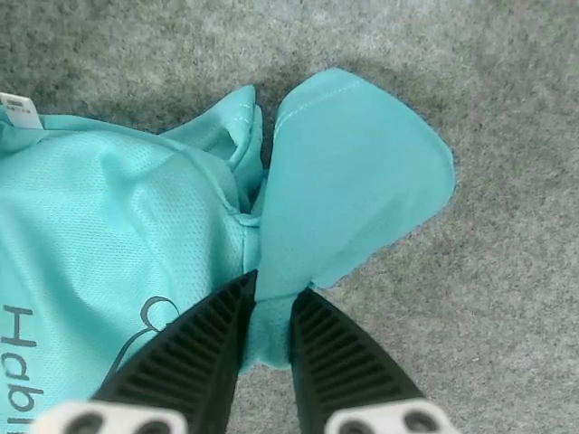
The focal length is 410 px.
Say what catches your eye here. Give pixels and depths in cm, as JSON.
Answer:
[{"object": "teal shirt", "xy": [109, 208], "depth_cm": 14.7}, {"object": "grey table", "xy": [507, 299], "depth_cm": 21.9}]

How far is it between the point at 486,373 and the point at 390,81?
170 millimetres

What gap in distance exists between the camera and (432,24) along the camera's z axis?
6.99 inches

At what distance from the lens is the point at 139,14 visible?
0.17 metres

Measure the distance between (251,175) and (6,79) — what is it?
11.6 cm

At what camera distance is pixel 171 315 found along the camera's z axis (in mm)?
157

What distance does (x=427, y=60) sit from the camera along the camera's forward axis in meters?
0.18

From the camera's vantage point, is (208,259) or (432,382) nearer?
(208,259)

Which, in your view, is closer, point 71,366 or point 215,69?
point 71,366

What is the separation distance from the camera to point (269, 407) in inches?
9.10

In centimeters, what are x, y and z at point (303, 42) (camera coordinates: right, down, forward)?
(0.2, -7.6, 17.7)

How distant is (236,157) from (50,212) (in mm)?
70

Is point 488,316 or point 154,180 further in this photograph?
point 488,316

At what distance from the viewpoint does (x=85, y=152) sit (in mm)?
142

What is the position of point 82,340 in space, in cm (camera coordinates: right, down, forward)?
(-8.2, 4.7, 15.6)

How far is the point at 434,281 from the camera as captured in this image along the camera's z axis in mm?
213

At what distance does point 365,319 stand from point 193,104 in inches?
5.43

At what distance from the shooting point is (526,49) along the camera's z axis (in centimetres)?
18.2
